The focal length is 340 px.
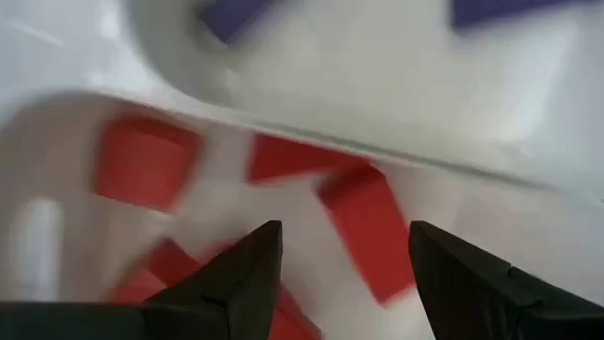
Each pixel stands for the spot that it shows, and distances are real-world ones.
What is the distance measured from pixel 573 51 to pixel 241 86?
163 mm

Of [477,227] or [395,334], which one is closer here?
[477,227]

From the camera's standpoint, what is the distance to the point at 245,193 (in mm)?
169

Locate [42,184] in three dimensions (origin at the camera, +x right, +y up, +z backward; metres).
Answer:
(-0.122, -0.007, -0.160)

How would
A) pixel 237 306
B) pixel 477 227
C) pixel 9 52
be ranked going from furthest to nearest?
pixel 477 227 > pixel 9 52 > pixel 237 306

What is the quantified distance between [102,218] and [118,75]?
6.8cm

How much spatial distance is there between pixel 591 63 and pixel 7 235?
0.289 m

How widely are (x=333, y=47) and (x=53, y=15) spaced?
11.8 cm

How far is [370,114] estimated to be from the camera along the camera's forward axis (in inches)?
6.62

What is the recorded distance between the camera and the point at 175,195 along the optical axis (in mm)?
140

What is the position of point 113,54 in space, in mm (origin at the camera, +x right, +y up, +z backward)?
(-81, 50, -149)

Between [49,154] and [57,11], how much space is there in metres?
0.062

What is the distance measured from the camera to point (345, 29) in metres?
0.156

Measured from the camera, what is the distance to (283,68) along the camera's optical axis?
0.156 metres

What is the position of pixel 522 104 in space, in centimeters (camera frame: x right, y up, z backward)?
(11.5, 3.4, -17.7)

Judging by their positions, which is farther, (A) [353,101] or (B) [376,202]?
(A) [353,101]

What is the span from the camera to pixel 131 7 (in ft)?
0.474

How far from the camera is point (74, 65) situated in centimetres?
14.7

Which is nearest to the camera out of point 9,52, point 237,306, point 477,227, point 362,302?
point 237,306

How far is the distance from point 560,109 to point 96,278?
246 millimetres

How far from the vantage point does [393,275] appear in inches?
6.13

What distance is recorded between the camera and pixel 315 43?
0.156 meters

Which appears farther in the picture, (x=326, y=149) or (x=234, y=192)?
(x=234, y=192)
